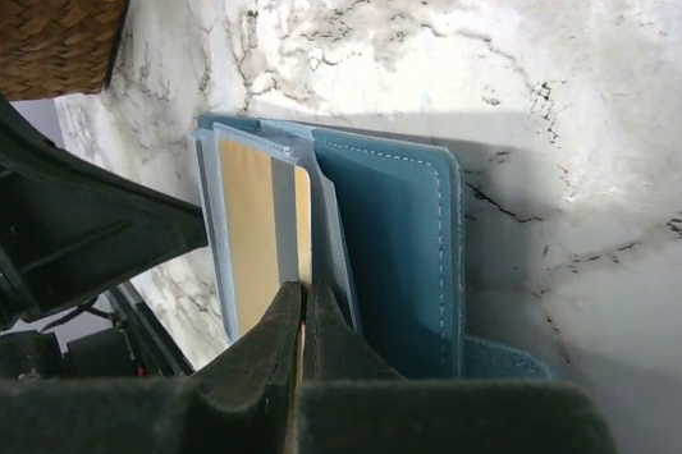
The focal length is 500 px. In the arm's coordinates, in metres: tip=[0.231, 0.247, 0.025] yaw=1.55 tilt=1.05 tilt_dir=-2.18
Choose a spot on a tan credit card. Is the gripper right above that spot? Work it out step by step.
Tan credit card: at (268, 191)
Where the gripper would land: (347, 278)
Error right in the picture ≈ -0.020 m
Error up in the picture ≈ 0.027 m
Picture right, in the arm's axes = (cos(yaw), sin(yaw)) = (cos(1.55), sin(1.55)) = (0.021, 1.000)
Picture up, in the arm's axes = (-sin(yaw), cos(yaw)) = (-1.000, 0.021)
Move = error right * picture right + error up * picture up = -0.020 * (0.021, 1.000) + 0.027 * (-1.000, 0.021) = (-0.027, -0.019) m
Goal = tip + move = (0.231, 0.247) + (-0.027, -0.019) = (0.204, 0.228) m
Distance to move = sqrt((-0.027)^2 + (-0.019)^2) = 0.033 m
Lined up (within 0.02 m)? 0.033 >= 0.02, so no
